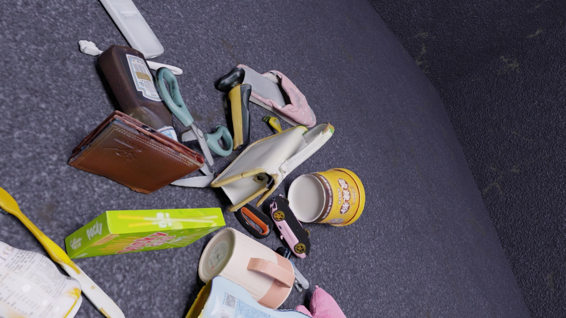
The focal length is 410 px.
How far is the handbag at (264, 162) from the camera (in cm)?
62.1
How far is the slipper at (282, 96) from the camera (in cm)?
91.8
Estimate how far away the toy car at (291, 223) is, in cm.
71.4
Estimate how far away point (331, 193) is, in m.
0.74
